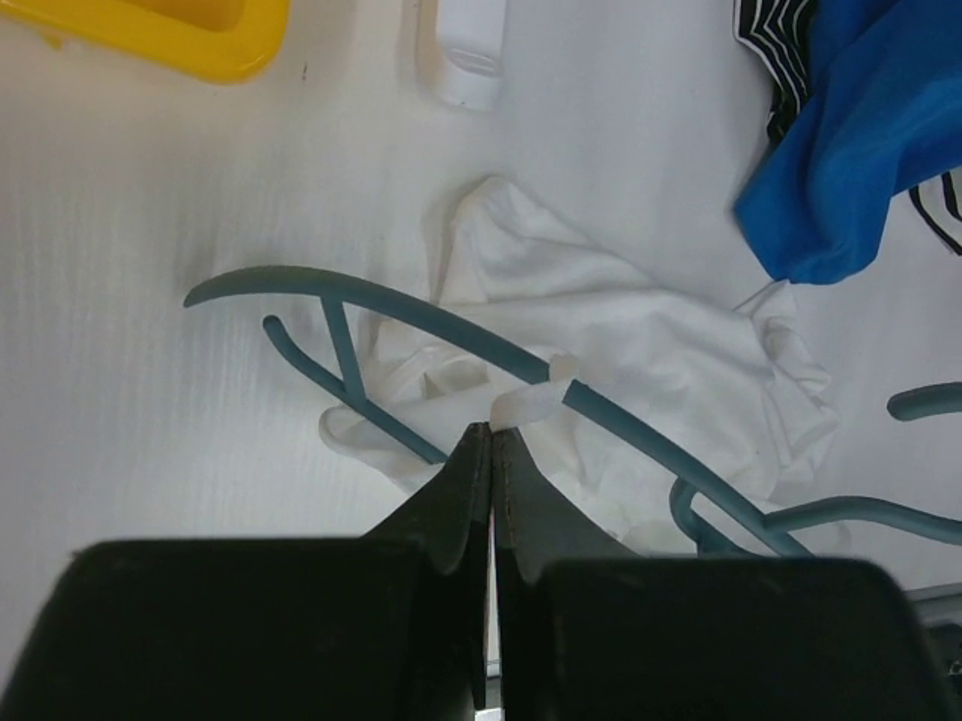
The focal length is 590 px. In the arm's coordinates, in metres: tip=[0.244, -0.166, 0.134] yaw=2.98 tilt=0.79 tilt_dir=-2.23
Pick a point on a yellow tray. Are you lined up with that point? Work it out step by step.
Yellow tray: pixel (218, 41)
Spot straight below the gripper: (377, 357)
Offset right in the picture ≈ -0.055 m
Offset up in the picture ≈ 0.105 m
Picture right, in the arm's axes = (cos(yaw), sin(yaw)) = (cos(2.98), sin(2.98)) = (-0.987, 0.161)
Picture up, in the arm's axes = (-sin(yaw), cos(yaw)) = (-0.161, -0.987)
Move = offset right × picture right + offset up × picture up = -0.055 × (-0.987, 0.161) + 0.105 × (-0.161, -0.987) = (0.037, -0.112) m
Goal = tip + move = (0.244, -0.166) + (0.037, -0.112) = (0.281, -0.278) m
Length of the move = √(0.037² + (-0.112)²) = 0.118 m
Lined up (within 0.02 m)? 0.118 ≥ 0.02, so no
